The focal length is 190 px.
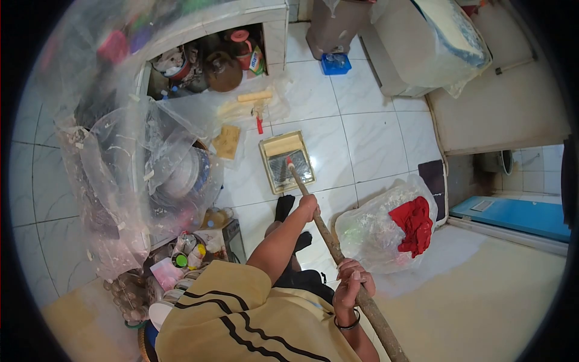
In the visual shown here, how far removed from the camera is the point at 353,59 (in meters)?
1.196

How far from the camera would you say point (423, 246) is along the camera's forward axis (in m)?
0.743

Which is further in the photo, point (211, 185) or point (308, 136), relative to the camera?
point (308, 136)

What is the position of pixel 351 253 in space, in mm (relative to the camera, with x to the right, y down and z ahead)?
(331, 410, 966)

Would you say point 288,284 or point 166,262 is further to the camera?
point 166,262

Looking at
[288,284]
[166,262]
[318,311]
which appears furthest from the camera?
[166,262]

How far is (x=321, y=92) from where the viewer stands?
1207 mm

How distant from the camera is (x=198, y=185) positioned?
84.5cm

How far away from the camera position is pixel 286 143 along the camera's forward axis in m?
1.145

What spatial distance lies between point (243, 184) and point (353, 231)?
2.418 feet

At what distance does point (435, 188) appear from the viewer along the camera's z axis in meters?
1.238

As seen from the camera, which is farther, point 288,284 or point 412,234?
point 412,234

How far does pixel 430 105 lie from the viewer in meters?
1.186

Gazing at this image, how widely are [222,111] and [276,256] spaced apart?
110.8 centimetres

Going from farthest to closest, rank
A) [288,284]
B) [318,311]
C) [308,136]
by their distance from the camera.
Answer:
1. [308,136]
2. [288,284]
3. [318,311]

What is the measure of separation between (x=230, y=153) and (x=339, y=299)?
3.595 feet

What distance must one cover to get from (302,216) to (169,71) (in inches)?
41.18

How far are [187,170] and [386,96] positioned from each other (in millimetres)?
1454

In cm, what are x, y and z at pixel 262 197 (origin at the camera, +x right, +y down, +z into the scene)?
(-19.9, 10.6, 119.0)

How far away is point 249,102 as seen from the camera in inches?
45.61

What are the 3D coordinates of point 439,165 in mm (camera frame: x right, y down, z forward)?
(1289, -139, 1257)

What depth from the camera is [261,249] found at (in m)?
0.381

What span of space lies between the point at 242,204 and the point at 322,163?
0.591m
